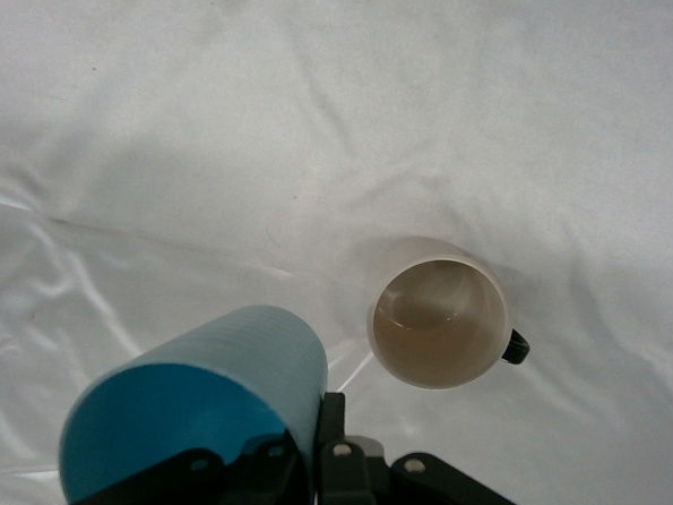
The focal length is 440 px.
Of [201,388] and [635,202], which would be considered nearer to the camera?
[201,388]

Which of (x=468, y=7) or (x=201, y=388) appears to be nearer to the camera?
(x=201, y=388)

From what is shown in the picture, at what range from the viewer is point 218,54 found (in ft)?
1.091

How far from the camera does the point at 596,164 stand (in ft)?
1.104

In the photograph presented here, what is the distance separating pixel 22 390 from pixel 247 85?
1.103 feet

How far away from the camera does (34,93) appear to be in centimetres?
34.3

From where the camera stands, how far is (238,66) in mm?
333

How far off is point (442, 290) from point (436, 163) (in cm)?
10.2

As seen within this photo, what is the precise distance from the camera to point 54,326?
0.382m

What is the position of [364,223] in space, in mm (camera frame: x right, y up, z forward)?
(23, 23, 353)

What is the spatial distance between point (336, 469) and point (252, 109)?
0.291 m

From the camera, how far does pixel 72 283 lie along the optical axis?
0.373 m

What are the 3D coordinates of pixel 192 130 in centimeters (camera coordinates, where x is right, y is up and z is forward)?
(-11.1, 9.4, 34.4)

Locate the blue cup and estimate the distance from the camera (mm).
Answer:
(198,412), 184 mm

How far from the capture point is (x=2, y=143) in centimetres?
35.2

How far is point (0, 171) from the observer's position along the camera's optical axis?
1.169ft

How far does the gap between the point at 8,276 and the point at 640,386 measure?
55.3 centimetres

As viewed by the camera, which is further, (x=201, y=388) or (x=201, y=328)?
(x=201, y=388)
